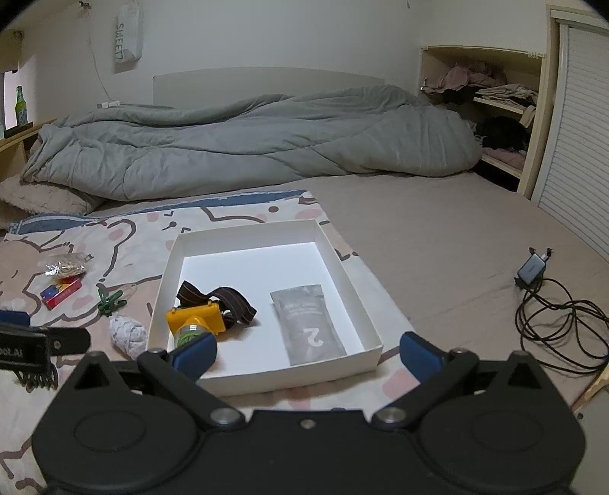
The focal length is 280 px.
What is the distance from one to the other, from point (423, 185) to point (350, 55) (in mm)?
837

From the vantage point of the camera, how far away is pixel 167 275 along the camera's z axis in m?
0.402

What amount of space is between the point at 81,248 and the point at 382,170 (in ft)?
3.302

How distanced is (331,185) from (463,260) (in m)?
0.473

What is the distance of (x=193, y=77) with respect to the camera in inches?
39.66

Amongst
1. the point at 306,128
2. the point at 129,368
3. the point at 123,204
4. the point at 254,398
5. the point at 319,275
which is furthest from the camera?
the point at 306,128

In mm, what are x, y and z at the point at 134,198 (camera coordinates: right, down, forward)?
(-546, -203, 736)

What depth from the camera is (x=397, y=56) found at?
1.180 metres

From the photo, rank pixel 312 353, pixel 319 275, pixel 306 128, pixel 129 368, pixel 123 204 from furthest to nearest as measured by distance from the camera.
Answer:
pixel 306 128
pixel 123 204
pixel 319 275
pixel 312 353
pixel 129 368

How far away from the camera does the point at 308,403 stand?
28.5cm

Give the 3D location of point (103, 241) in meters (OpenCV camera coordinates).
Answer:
(-0.482, -0.052, 0.527)

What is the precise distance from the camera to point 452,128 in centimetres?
99.0

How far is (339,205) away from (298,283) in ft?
1.162

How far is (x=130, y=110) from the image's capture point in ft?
2.665

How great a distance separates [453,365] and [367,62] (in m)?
1.565

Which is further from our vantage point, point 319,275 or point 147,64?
point 147,64

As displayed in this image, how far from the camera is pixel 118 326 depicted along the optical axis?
0.309m

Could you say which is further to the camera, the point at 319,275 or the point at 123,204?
the point at 123,204

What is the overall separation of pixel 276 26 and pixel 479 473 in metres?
1.493

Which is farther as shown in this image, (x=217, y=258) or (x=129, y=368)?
(x=217, y=258)

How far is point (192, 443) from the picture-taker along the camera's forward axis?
0.044 meters

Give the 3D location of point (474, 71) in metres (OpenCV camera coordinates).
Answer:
(0.864, -1.017, 1.050)

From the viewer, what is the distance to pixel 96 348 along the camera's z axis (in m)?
0.308
